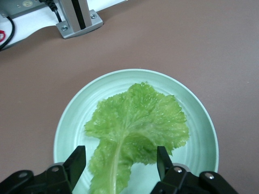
Relative to my gripper, is the green plate seen at column 72, row 117 on the left or the right?
Left.

Relative move from jaws to the lettuce seen at column 137, row 126? A rough figure will do.
Right: 2 centimetres; up: 3 centimetres; forward: 3 centimetres.

What's the remaining forward stroke to the green plate seen at column 72, row 117? A rough figure will do.
5 centimetres.

Tell me whether the green plate seen at column 72, row 117 is above or below the gripper axis in the wrist view, and how far. A rough figure will do.
Up: 3 centimetres.

